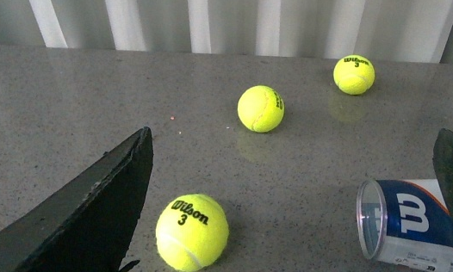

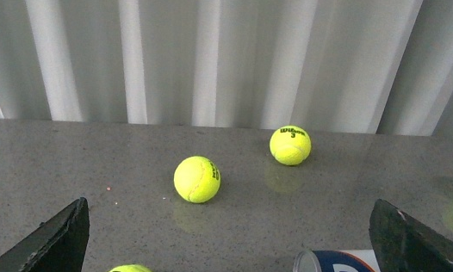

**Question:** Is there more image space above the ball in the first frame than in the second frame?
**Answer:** no

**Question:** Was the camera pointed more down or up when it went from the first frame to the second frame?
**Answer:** up

